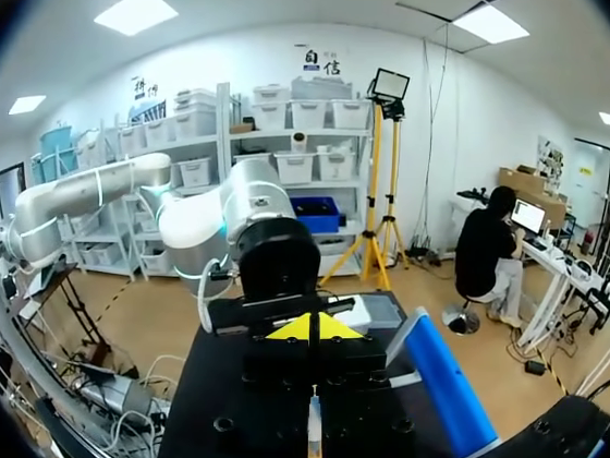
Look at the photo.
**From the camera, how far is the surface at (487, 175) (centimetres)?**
The camera is 227.0 centimetres from the surface at (487, 175).

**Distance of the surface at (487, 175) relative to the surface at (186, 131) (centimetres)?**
Around 344.1 centimetres.

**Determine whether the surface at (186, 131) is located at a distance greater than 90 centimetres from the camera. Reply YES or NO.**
YES

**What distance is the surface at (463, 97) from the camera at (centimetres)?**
Estimated at 192.0 centimetres.

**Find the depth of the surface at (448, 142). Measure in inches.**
84.2 inches or so.

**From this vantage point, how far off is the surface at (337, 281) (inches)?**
The depth is 84.8 inches.

